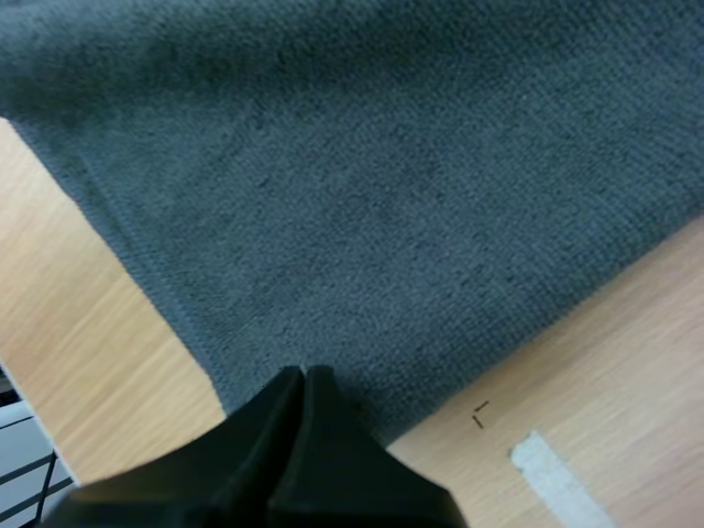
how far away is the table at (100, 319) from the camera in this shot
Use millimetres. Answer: 164 millimetres
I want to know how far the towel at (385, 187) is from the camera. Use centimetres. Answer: 12.0 centimetres
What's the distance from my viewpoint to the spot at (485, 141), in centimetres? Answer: 11.3 centimetres
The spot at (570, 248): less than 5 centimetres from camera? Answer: no
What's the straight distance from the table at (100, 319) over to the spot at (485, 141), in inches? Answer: 6.0 inches
